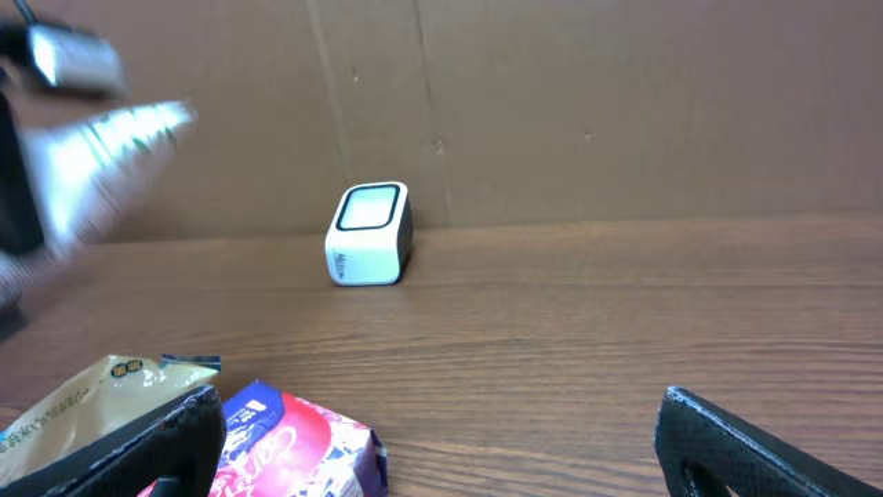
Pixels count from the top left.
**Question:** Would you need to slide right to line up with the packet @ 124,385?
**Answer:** no

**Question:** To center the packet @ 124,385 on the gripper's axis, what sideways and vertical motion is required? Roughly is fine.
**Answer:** 0.24 m left; 0.17 m down

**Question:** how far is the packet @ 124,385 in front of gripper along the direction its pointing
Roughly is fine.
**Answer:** 0.19 m

